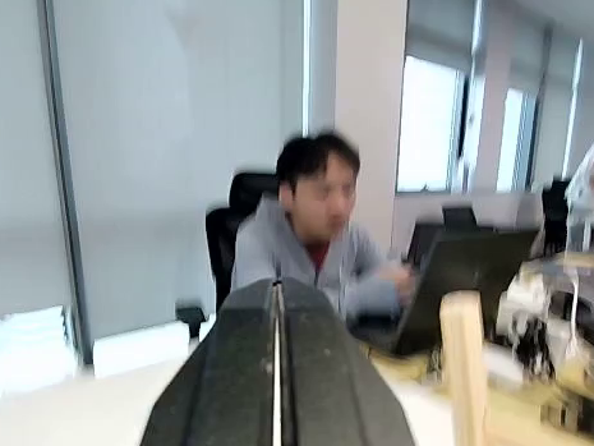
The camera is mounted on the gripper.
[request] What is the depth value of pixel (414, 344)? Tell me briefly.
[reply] Estimated at 731 mm.
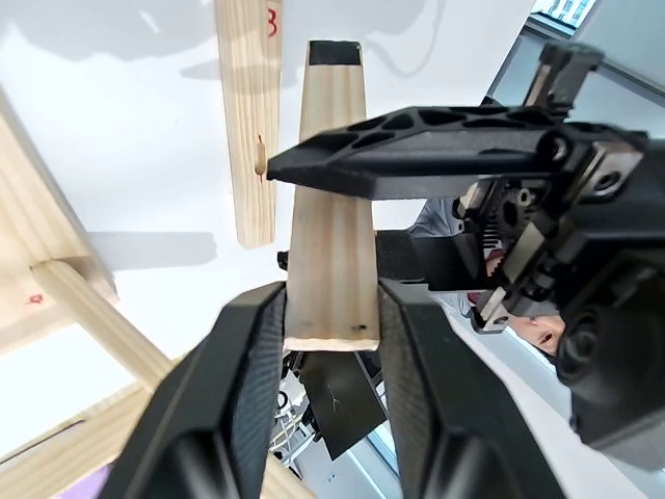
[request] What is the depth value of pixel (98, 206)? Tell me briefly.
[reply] Estimated at 216 mm.
